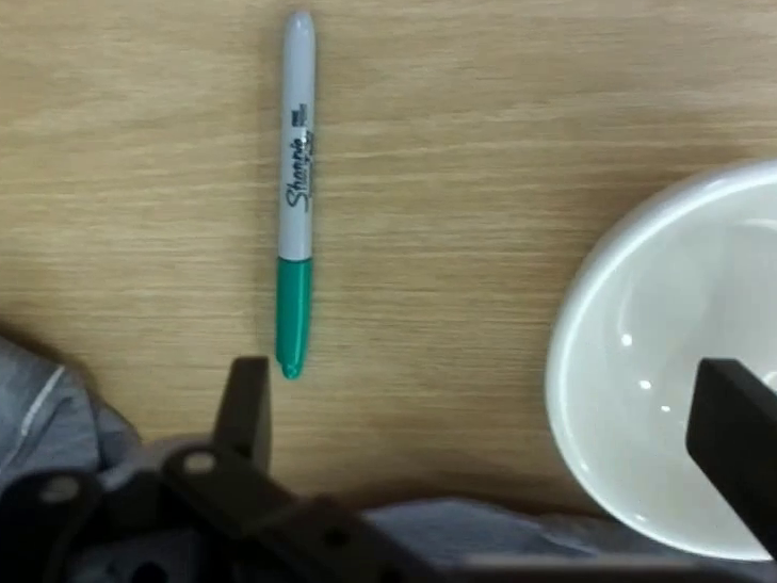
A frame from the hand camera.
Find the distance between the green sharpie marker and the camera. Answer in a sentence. As far as I can tell, the green sharpie marker is 0.280 m from the camera.
